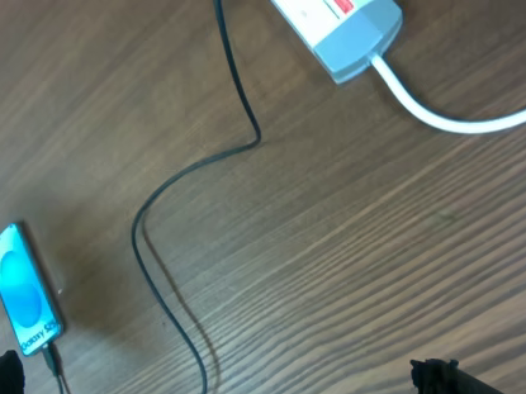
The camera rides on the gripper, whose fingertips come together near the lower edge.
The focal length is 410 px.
The along-axis distance from the fingertips to the phone works out to three hundred seventeen millimetres.
The lateral correction needed for the phone is to the left.
